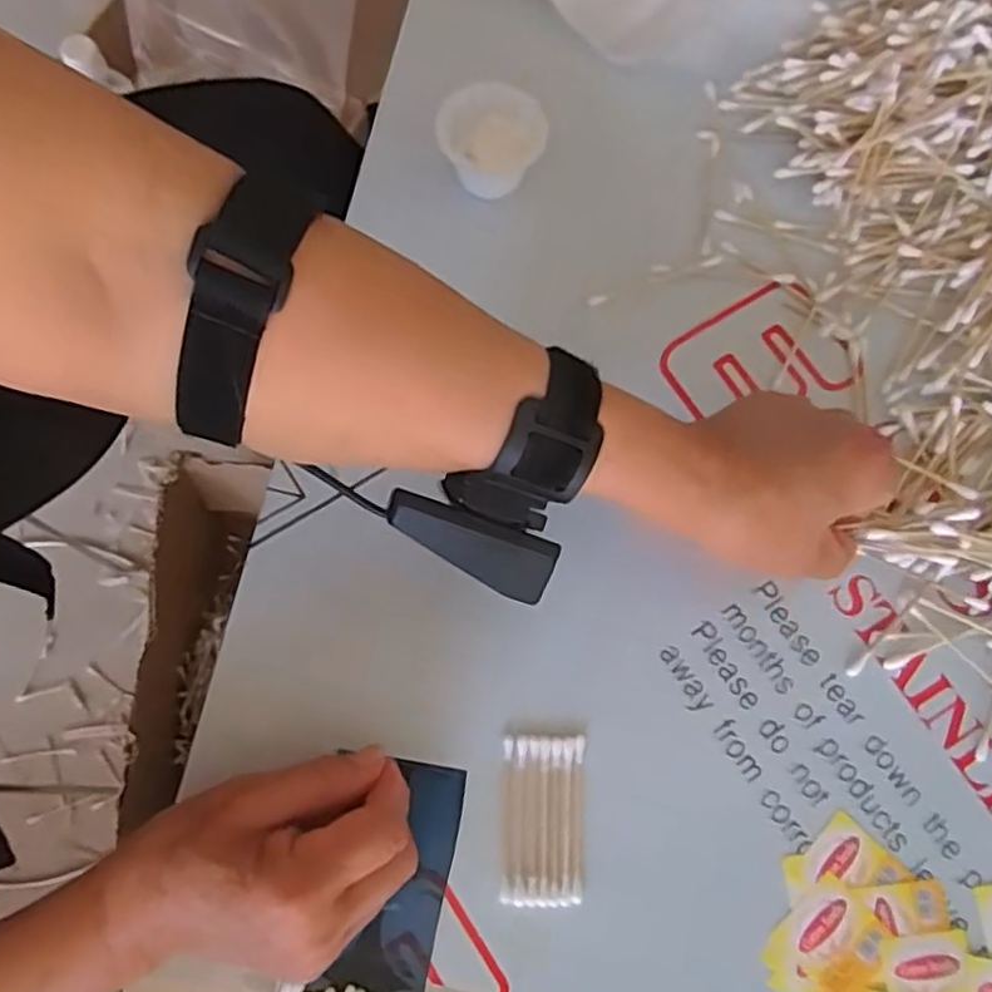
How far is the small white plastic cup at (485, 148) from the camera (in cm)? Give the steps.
Edge pixels: (491, 82), (491, 200)
Actual size ≈ 6.1 cm
Size in the image = 200 − 82 = 118 px
Focal length ≈ 780 px
Distance from the camera = focal length × actual size / size in the image = 780 × 6.1 / 118 = 40.3 cm
